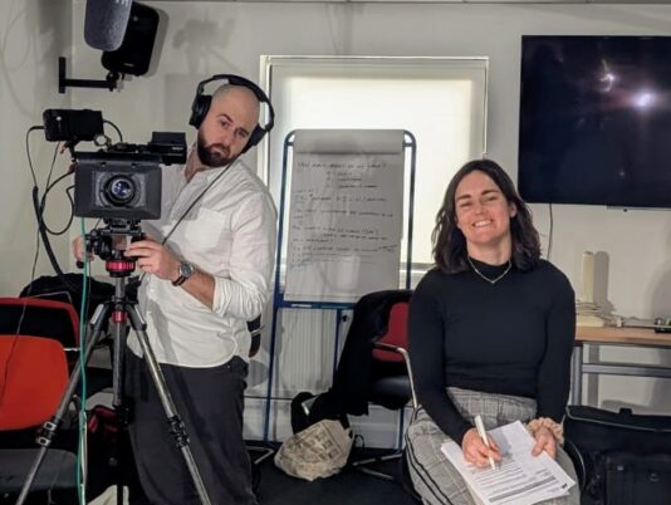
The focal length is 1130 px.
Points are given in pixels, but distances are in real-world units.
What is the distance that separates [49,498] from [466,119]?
2925 millimetres

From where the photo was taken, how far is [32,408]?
4182 millimetres

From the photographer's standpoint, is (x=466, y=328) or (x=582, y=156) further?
(x=582, y=156)

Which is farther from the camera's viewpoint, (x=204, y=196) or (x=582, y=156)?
(x=582, y=156)

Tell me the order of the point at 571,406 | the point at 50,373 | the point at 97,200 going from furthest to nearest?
the point at 571,406 > the point at 50,373 > the point at 97,200

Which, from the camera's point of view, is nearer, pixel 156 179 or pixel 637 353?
pixel 156 179

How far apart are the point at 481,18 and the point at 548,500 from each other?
332cm

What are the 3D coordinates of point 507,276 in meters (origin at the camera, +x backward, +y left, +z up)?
(-3.20, -0.49, -0.07)

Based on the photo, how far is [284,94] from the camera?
596cm

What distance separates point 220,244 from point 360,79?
3001mm

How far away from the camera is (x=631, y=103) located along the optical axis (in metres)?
5.38

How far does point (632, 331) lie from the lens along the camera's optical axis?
16.5 feet

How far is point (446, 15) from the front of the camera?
5.76 m

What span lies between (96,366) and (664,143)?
292cm

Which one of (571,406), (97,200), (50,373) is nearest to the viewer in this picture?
(97,200)

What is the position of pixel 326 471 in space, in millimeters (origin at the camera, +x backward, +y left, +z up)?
(-5191, 41, -1000)

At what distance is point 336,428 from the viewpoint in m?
5.32

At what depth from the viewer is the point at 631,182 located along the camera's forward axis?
5.41 m

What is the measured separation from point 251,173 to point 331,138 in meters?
2.56

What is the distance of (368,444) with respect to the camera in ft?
19.3

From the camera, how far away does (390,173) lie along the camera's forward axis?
5599 mm

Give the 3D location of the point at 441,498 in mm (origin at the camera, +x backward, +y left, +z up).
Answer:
(-3057, -288, -664)

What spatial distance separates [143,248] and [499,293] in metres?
1.04
